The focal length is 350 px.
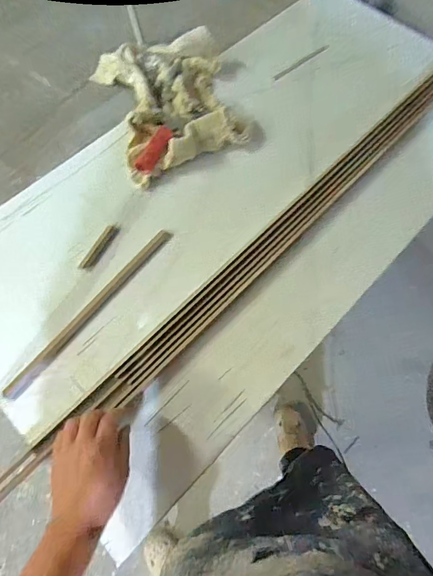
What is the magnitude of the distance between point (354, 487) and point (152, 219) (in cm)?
62.3

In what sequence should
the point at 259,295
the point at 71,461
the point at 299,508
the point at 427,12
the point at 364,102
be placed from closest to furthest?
1. the point at 71,461
2. the point at 259,295
3. the point at 299,508
4. the point at 364,102
5. the point at 427,12

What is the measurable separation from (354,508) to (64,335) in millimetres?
562

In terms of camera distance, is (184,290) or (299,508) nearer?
(184,290)

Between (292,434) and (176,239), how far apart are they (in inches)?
36.23

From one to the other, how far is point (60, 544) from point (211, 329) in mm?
329

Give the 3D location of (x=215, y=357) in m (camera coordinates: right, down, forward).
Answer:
(-0.001, 0.113, 0.564)

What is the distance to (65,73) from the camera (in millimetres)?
811

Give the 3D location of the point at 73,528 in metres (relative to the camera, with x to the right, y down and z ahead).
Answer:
(-0.156, 0.263, 0.380)

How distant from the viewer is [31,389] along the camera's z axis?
0.54 meters

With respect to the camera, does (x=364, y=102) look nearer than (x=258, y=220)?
No

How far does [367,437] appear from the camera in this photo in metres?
1.28

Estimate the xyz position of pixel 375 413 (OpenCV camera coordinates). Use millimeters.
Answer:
(595, 469, 1304)

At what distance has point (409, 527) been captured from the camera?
1.15 meters

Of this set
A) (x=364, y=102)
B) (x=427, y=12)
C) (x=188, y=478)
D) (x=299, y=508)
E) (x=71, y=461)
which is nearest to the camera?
(x=71, y=461)

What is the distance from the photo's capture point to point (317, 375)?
1346 mm

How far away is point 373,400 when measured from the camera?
4.342 feet

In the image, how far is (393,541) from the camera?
0.49m

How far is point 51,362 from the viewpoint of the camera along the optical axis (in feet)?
1.81

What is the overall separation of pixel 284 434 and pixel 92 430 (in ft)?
3.12

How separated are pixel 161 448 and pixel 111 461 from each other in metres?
0.11

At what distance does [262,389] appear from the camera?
54.9 centimetres
